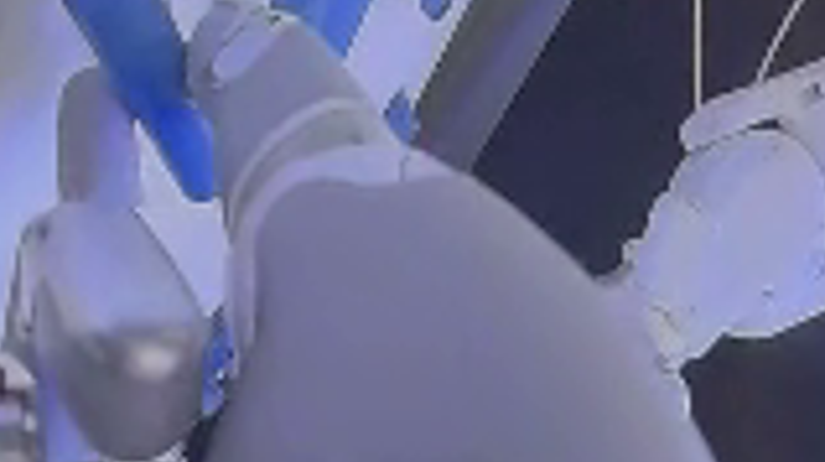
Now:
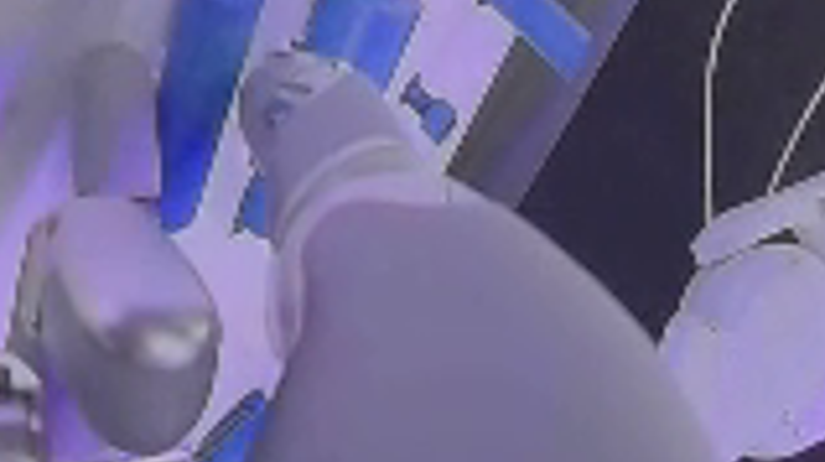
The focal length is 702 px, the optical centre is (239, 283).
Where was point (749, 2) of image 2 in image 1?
out of view
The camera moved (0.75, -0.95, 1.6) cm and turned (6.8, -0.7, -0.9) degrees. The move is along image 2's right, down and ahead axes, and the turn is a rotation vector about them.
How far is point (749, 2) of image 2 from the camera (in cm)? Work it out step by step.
Match in image 1: out of view, so can't triangulate
Depth by eye: about 58.1 cm
